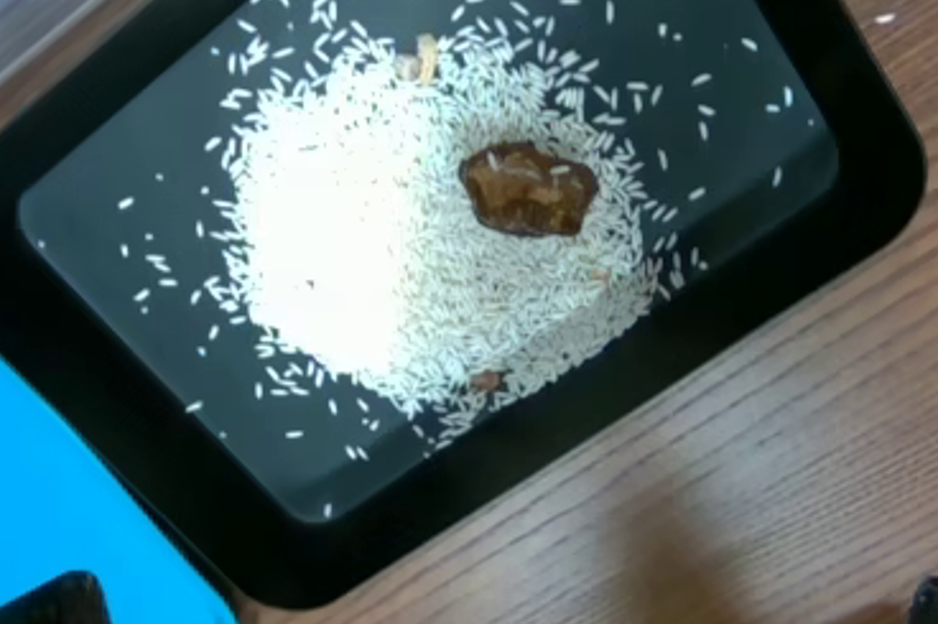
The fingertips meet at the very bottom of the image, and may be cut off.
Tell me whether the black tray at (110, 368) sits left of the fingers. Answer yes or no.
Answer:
Yes
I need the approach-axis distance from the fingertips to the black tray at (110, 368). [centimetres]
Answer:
The black tray at (110, 368): 19.4 centimetres.
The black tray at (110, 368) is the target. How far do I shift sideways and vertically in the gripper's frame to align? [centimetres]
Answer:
You'd move 14.5 centimetres left and 7.1 centimetres down.
